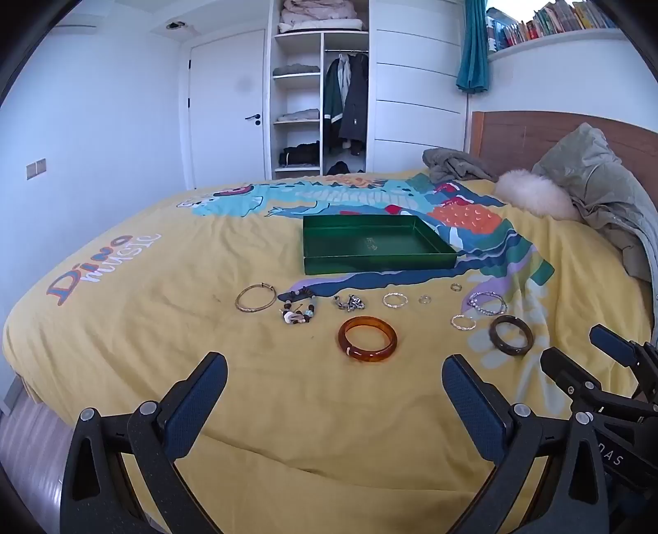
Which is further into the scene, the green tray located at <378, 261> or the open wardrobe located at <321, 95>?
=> open wardrobe
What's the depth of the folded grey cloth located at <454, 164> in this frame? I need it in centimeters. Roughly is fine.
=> 91
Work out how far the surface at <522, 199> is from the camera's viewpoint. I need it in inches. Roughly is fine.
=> 21
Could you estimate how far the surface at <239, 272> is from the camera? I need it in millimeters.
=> 455
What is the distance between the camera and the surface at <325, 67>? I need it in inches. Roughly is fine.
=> 54
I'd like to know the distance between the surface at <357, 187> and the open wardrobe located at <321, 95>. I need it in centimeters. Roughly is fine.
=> 103
